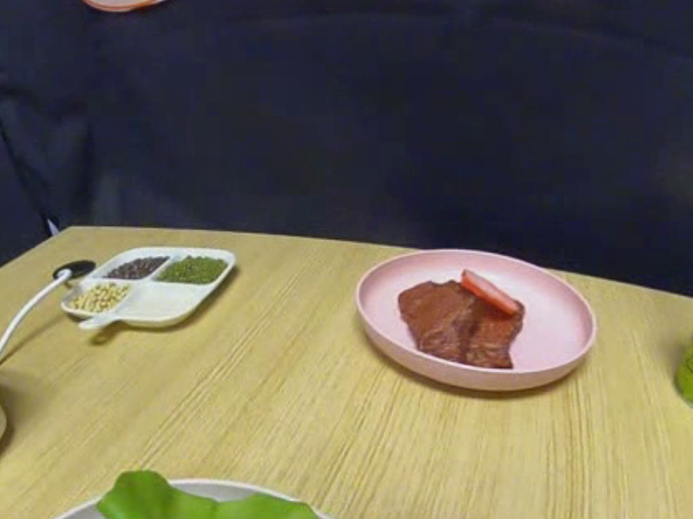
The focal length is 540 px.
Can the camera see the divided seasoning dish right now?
Yes
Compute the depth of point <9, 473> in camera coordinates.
In camera coordinates, point <9, 473> has a depth of 283 mm.
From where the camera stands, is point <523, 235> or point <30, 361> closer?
Comparing point <523, 235> with point <30, 361>, the nearer to the camera is point <30, 361>.
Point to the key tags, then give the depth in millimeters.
I don't see the key tags anywhere in the frame.
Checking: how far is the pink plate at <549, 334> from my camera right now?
The pink plate at <549, 334> appears at a camera distance of 435 mm.
